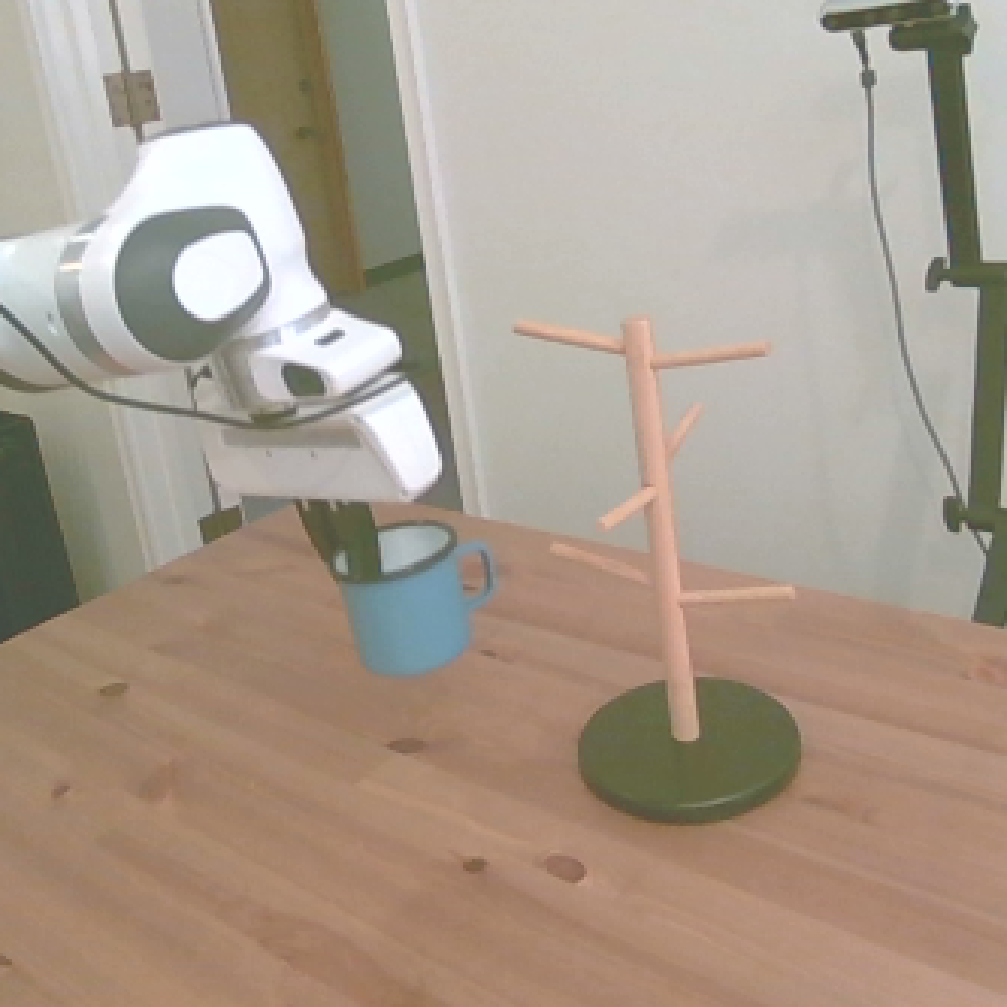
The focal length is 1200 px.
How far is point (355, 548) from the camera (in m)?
0.81
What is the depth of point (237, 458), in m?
0.84
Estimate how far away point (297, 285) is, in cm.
75.6
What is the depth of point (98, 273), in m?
0.65
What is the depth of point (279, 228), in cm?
74.2
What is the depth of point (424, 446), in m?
0.75
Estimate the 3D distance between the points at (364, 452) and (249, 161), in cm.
19.2
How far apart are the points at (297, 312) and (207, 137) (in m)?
0.12
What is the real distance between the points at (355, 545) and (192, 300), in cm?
23.1
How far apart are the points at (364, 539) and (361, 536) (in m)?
0.004
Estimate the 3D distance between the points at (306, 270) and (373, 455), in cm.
12.6
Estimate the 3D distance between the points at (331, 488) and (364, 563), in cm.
6.9
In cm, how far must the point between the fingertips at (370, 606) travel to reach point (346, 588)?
2.4
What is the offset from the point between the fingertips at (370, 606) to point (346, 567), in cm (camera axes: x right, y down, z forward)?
-1.4, -3.1, -2.1
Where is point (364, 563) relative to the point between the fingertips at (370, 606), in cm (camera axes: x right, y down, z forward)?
-0.1, -3.4, -2.4
